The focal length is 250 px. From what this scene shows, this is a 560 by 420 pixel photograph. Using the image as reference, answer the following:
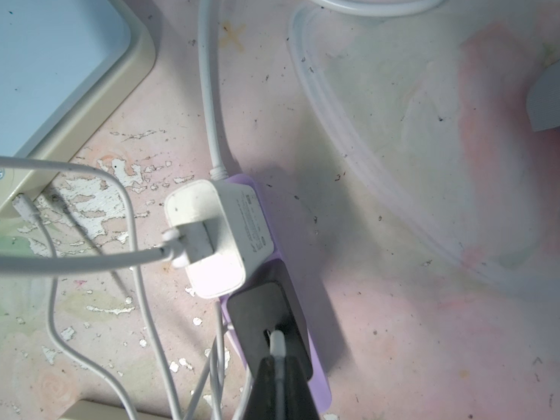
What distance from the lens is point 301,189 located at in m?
0.20

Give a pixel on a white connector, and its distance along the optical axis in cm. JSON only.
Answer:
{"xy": [22, 207], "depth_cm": 18.2}

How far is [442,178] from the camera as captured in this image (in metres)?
0.20

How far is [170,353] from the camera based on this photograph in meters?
0.20

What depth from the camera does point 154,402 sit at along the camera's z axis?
0.20 meters

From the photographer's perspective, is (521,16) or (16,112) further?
(521,16)

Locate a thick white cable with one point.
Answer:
(24, 263)

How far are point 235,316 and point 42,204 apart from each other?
18.9 cm

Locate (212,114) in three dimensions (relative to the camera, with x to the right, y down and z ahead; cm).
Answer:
(-5.2, -6.8, 19.6)

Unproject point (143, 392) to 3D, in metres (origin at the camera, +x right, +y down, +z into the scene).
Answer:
(-0.112, 0.139, 0.199)

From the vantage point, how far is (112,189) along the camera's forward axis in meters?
0.20

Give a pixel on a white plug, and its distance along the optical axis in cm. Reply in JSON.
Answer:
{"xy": [277, 341], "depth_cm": 10.5}

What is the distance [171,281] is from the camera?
0.20 m

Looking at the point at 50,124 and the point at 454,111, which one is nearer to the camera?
the point at 50,124

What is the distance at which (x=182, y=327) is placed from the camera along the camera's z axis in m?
0.20

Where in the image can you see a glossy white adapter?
(218, 239)

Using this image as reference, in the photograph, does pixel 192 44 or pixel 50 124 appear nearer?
pixel 50 124

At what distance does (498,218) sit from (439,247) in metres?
0.05

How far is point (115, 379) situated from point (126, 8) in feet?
0.84

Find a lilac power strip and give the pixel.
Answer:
[317,385]

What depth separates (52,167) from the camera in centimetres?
18.6

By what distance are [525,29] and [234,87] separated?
0.701ft

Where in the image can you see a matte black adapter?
(255, 308)
